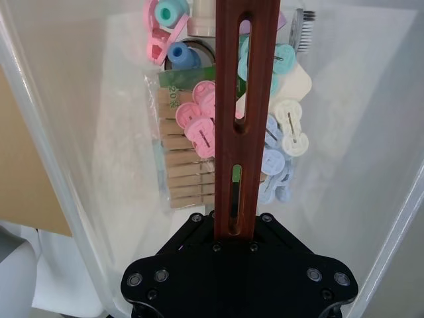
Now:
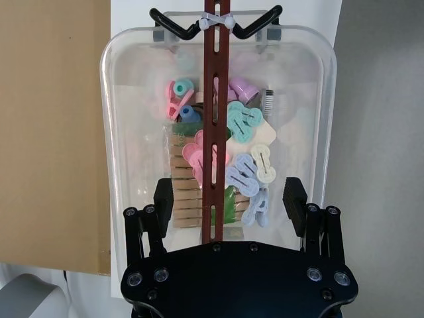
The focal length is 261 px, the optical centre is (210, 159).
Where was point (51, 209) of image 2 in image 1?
[20, 160]
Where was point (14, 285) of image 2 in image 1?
out of view
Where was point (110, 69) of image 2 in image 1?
out of view
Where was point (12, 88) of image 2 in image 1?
out of view
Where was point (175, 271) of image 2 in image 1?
on the gripper
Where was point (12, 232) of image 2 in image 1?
out of view
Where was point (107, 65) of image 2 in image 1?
out of view
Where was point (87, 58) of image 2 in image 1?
out of view
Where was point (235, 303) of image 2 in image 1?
on the gripper
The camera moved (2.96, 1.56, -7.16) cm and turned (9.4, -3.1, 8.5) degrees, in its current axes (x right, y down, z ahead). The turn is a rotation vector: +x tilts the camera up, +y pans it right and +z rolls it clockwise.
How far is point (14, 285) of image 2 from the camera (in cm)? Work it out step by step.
Match in image 1: out of view, so can't triangulate
Depth: about 51.9 cm
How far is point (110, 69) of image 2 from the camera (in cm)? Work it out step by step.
Match in image 1: out of view, so can't triangulate
Depth: about 22.8 cm
